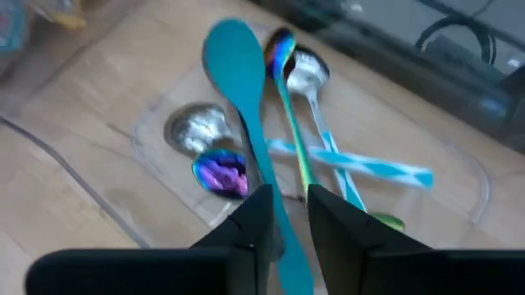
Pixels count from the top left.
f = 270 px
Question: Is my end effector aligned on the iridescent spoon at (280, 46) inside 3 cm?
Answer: no

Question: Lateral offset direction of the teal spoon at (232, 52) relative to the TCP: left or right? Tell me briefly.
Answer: Left!

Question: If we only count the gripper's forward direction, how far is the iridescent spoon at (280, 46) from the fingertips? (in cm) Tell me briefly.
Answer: That'd be 10.7 cm.

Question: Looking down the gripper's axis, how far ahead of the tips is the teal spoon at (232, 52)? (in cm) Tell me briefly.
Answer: Close to 9.2 cm.

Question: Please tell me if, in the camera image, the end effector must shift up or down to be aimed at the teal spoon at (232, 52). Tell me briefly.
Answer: Direction: up.

